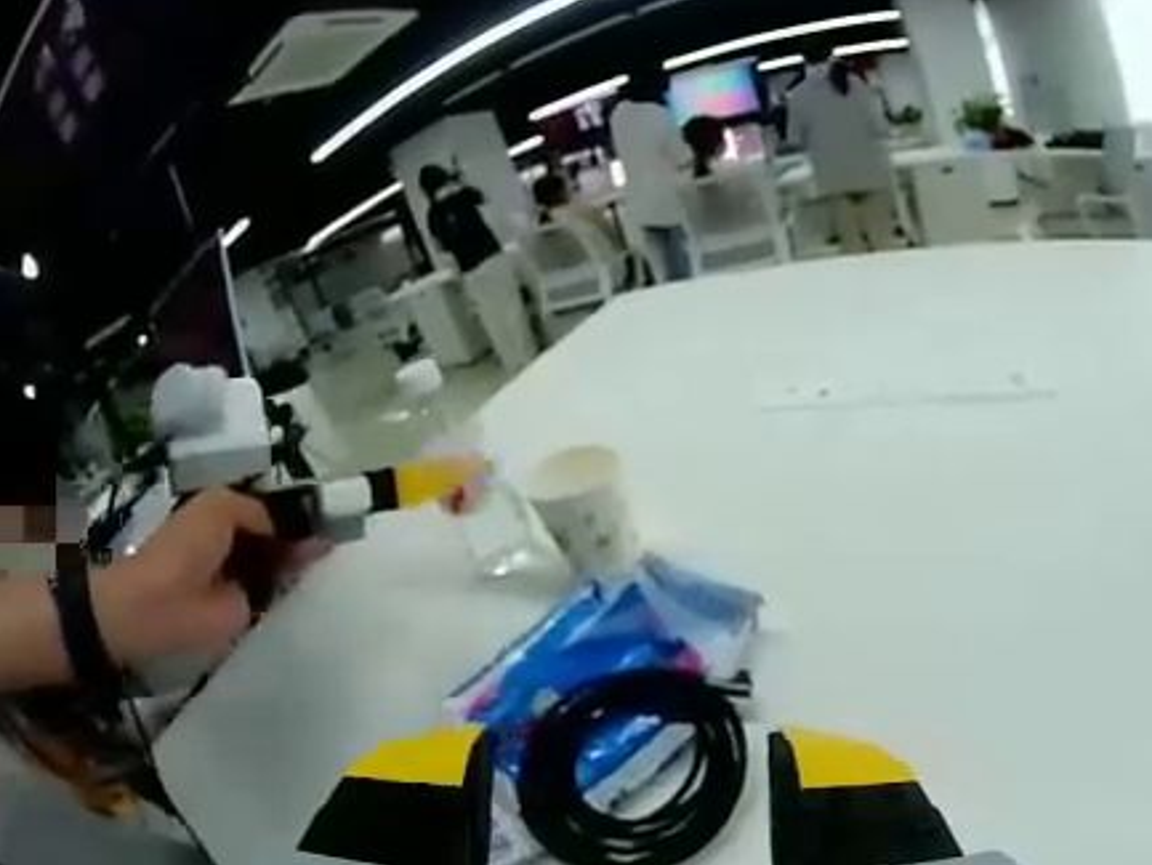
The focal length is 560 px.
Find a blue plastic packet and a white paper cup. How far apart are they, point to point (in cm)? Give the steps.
Blue plastic packet: at (663, 616), depth: about 30.6 cm
White paper cup: at (576, 493), depth: about 35.7 cm
Gap in the image plane: about 8.4 cm
Depth gap = 35.7 - 30.6 = 5.1 cm
Total distance = sqrt(gap in the image plane^2 + depth gap^2) = sqrt(8.4^2 + 5.1^2) = 9.8 cm
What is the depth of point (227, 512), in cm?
25.4
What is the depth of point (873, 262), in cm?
87.8
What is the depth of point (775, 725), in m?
0.258
